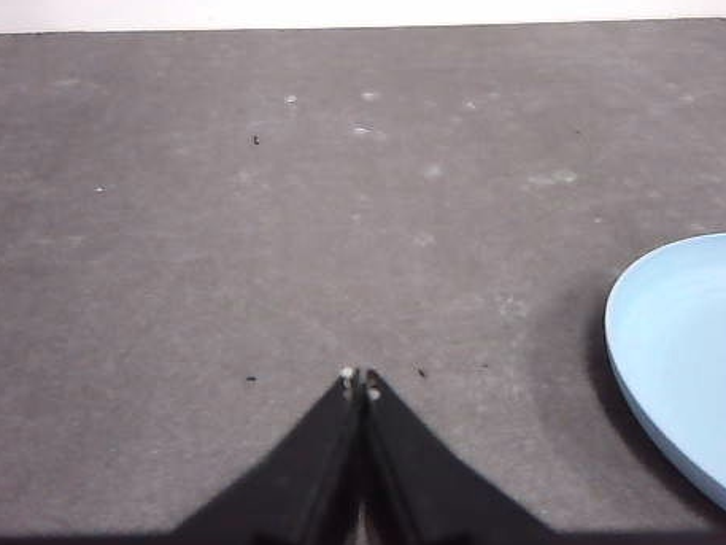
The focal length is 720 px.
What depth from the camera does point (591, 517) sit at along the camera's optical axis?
25.7cm

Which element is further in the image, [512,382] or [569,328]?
[569,328]

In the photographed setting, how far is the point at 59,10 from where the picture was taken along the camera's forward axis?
2.344 feet

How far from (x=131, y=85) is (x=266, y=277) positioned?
31.5cm

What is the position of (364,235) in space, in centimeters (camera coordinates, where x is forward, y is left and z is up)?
(40.9, -0.1, 2.1)

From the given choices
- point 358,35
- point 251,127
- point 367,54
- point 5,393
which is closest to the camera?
point 5,393

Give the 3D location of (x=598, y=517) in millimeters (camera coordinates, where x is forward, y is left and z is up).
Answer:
(257, -82, -86)

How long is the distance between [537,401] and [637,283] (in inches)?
3.34

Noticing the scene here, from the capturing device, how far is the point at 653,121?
55.8 cm

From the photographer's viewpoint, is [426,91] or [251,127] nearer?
[251,127]

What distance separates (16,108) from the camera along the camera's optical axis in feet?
1.816

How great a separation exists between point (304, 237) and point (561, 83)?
33.2 cm

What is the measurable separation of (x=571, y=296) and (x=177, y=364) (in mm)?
194

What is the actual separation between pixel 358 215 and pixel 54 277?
0.555 ft

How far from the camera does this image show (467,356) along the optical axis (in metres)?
0.325

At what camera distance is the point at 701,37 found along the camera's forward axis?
74.0cm

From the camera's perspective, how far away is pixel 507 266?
0.385 m

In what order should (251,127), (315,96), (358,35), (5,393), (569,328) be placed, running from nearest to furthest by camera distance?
(5,393), (569,328), (251,127), (315,96), (358,35)

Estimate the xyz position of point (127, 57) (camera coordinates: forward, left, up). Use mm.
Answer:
(661, 217, 198)

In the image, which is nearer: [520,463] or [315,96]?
[520,463]

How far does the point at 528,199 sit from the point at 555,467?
0.214 metres

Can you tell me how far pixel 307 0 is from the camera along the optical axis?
0.738 m

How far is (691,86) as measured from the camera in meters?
0.619
